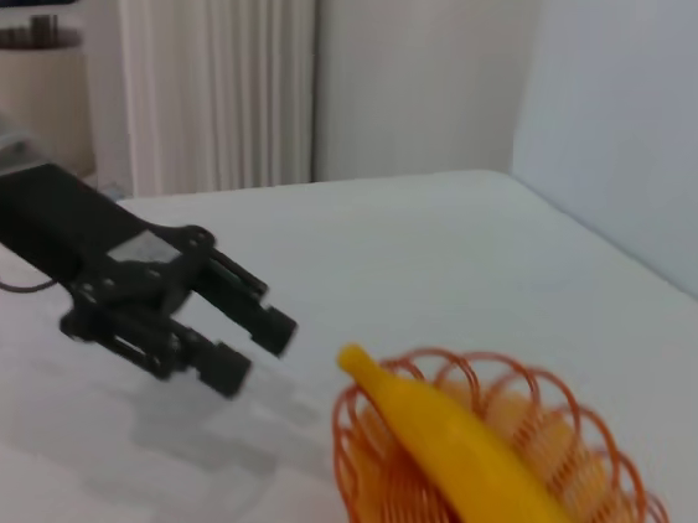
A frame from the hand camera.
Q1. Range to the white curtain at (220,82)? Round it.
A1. 5 ft.

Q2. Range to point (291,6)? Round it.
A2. 5 ft.

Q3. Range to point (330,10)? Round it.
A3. 4 ft.

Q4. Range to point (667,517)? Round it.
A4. 1 ft.

